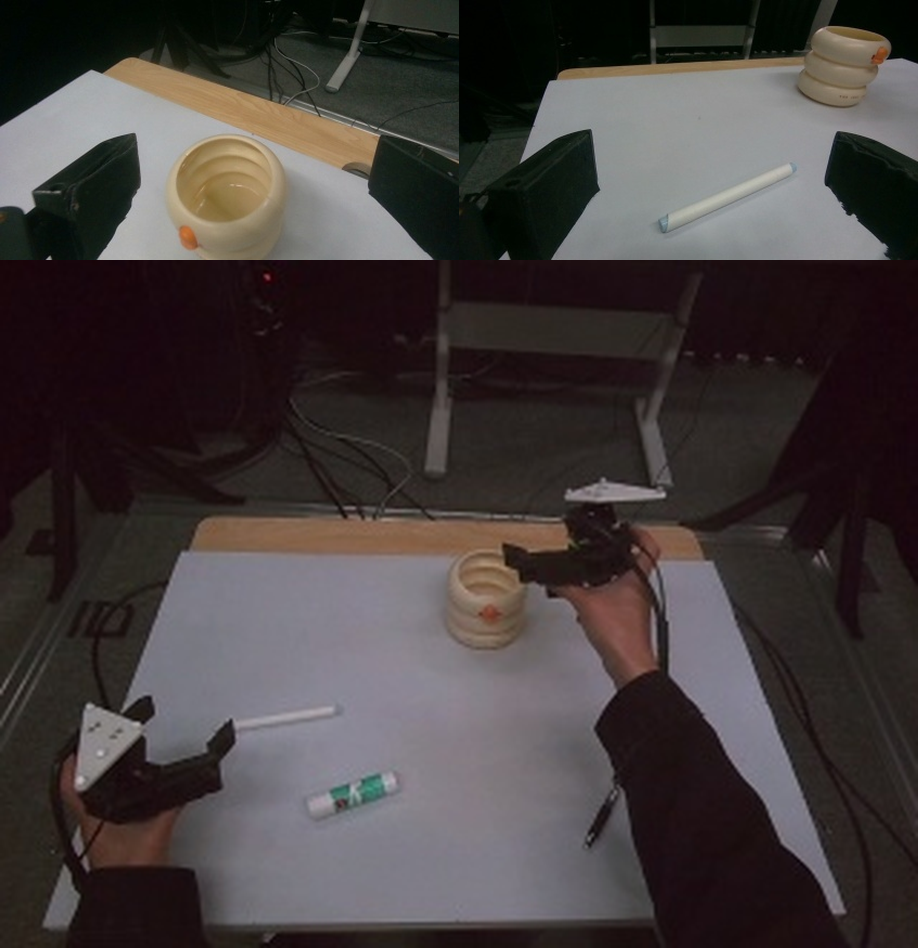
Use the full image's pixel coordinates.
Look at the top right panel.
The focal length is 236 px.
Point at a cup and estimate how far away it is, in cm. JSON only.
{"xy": [845, 65], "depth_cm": 32.8}
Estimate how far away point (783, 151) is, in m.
0.269
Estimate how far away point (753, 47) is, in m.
2.287
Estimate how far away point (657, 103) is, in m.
0.338
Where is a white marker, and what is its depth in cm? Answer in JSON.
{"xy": [728, 197], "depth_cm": 20.6}
